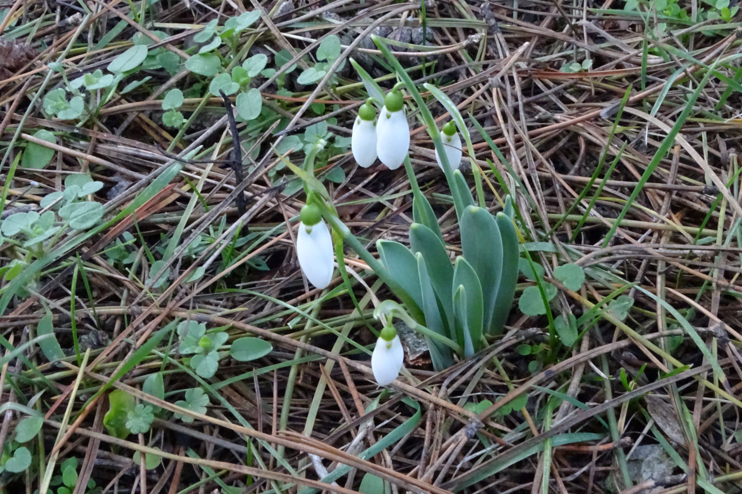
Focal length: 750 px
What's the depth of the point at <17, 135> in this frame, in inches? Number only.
12.9
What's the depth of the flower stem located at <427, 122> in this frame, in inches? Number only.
8.7
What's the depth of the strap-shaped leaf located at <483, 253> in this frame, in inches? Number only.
9.6
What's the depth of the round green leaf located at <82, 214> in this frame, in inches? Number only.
11.0
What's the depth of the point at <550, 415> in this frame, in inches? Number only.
9.5
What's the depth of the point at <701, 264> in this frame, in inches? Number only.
10.6
